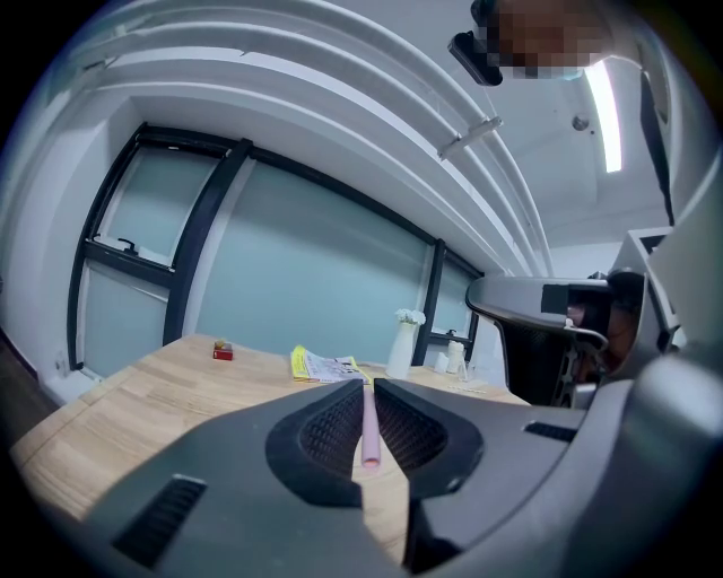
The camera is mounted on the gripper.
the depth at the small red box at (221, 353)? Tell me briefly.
Maybe 37.9 cm.
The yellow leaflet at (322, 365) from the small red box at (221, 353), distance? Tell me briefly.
The distance is about 32.5 cm.
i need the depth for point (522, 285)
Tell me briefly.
Estimated at 8.9 cm.
